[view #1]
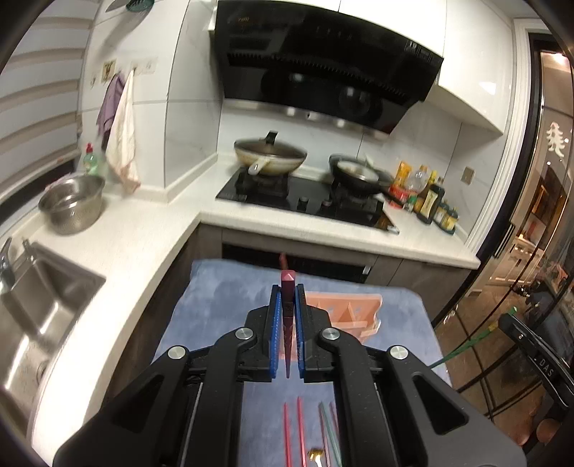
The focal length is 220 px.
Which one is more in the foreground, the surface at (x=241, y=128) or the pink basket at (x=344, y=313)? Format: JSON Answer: {"estimate": "pink basket at (x=344, y=313)"}
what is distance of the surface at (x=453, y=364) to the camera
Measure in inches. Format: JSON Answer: {"estimate_in": 45.8}
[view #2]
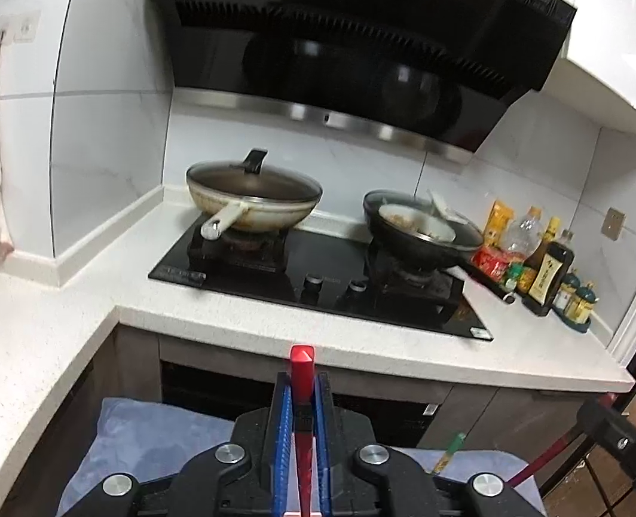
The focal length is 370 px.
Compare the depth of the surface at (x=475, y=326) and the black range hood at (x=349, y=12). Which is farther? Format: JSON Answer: {"estimate": "surface at (x=475, y=326)"}
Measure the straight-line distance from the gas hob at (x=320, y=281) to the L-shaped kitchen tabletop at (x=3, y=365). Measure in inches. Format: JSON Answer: {"estimate_in": 23.7}
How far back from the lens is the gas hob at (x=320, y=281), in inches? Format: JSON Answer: {"estimate_in": 29.4}
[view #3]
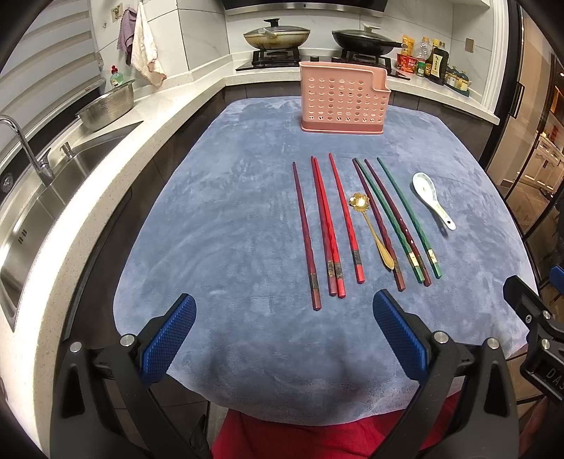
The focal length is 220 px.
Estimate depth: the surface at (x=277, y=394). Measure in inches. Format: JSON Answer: {"estimate_in": 6.2}
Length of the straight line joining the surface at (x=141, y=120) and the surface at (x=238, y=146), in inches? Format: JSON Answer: {"estimate_in": 13.1}
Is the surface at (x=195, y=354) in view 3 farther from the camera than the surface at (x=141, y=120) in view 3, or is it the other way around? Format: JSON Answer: {"estimate": "surface at (x=141, y=120) in view 3"}
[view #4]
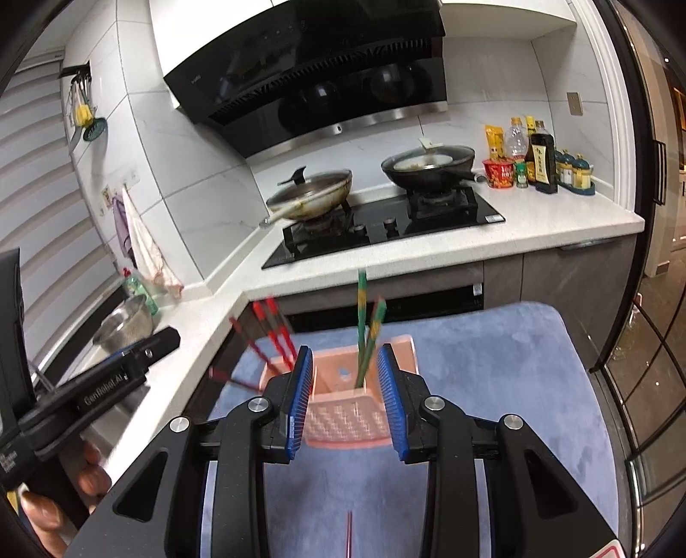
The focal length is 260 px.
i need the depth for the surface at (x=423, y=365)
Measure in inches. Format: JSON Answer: {"estimate_in": 16.6}
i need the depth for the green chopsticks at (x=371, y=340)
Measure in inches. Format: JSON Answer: {"estimate_in": 10.7}
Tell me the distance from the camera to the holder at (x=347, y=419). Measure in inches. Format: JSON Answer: {"estimate_in": 11.4}
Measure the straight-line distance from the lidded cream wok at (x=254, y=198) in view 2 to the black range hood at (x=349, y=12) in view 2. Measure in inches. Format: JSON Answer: {"estimate_in": 17.4}
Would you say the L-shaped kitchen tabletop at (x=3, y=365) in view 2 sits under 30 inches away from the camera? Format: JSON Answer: {"estimate": true}
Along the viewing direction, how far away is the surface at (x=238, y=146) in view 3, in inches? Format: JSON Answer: {"estimate_in": 15.8}
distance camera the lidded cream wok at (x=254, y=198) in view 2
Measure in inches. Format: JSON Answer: {"estimate_in": 28.8}
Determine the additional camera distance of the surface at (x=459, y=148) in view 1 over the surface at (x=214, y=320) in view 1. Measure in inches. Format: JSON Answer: {"estimate_in": 22.5}
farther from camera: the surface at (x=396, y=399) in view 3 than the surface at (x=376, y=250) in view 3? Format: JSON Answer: {"estimate": false}
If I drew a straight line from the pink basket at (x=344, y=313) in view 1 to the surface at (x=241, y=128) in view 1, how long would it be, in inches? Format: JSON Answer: {"estimate_in": 42.0}
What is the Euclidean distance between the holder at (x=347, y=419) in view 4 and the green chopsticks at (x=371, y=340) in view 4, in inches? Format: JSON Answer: {"estimate_in": 4.2}
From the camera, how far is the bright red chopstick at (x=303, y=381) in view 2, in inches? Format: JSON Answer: {"estimate_in": 4.1}
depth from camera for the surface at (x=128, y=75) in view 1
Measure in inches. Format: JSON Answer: {"estimate_in": 17.0}
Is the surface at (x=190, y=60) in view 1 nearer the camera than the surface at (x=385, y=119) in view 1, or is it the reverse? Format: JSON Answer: {"estimate": "surface at (x=190, y=60) in view 1"}
